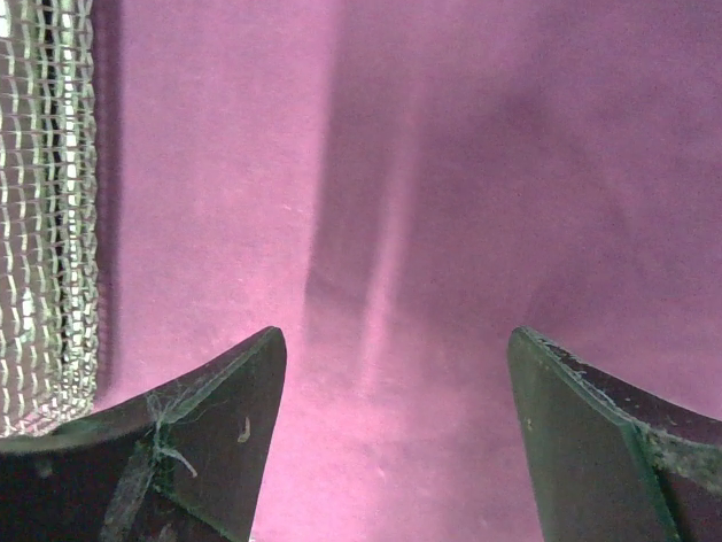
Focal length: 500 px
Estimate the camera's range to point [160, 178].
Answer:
Roughly 174 millimetres.
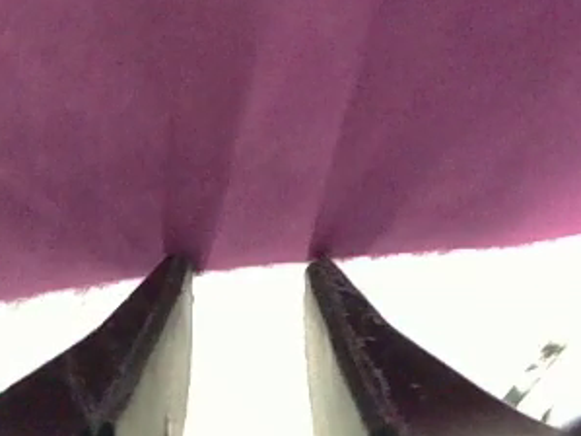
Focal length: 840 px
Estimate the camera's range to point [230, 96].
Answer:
Roughly 126 millimetres.
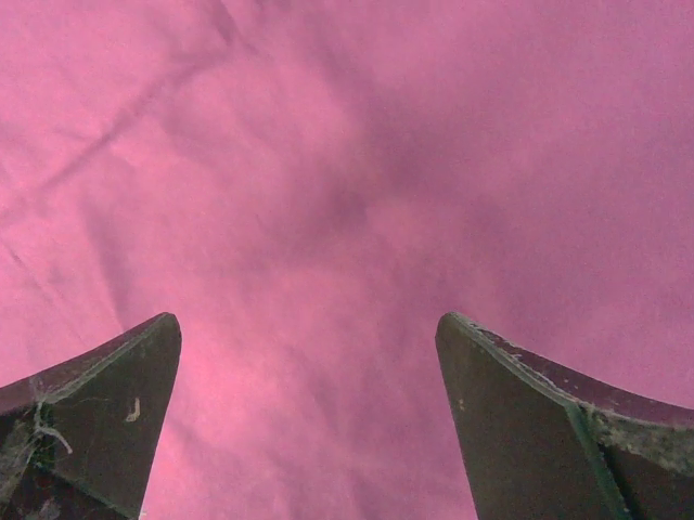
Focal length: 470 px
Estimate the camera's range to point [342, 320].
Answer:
Roughly 270 millimetres.
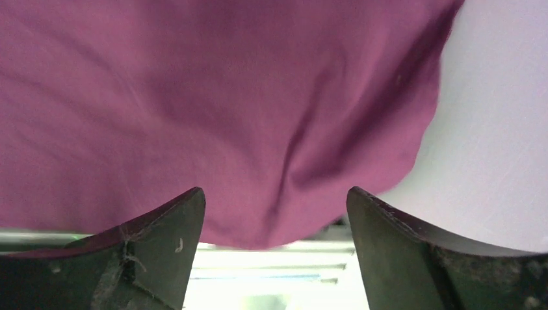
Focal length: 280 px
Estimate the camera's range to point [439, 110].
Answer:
Roughly 264 millimetres.
